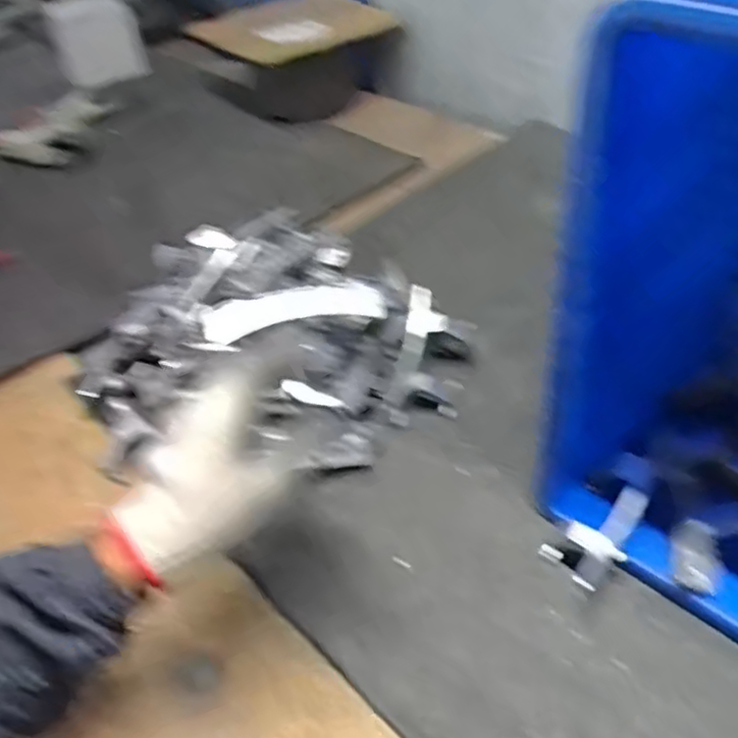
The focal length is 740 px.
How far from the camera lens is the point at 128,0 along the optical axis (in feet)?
5.688

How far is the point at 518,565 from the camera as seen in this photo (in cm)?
59.6

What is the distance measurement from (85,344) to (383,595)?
0.502 m

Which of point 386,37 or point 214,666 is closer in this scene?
point 214,666

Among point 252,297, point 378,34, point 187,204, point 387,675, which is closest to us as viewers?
point 387,675

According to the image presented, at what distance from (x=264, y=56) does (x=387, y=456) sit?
0.860 metres

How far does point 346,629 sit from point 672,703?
23.4cm

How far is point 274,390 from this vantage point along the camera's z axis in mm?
644

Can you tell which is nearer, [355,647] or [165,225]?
[355,647]

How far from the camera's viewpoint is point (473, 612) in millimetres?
572

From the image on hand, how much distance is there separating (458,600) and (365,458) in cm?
16.2

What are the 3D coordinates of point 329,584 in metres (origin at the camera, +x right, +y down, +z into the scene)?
(-0.032, 0.174, 0.598)

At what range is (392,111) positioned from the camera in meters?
1.239

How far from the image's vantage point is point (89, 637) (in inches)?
17.49

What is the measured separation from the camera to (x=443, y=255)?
97.2 centimetres

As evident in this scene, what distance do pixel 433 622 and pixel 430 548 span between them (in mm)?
65

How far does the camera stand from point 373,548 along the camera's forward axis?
62.1 centimetres

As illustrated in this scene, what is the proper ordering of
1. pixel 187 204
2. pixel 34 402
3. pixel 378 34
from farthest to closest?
1. pixel 378 34
2. pixel 187 204
3. pixel 34 402

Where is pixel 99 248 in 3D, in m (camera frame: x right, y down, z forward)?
(-0.434, -0.194, 1.195)

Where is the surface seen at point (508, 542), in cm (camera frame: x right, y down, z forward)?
(11.4, 14.3, 61.1)

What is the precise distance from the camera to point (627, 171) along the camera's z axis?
1.496 feet

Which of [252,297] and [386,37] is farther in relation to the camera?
[386,37]

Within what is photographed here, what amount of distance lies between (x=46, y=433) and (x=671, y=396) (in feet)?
2.018
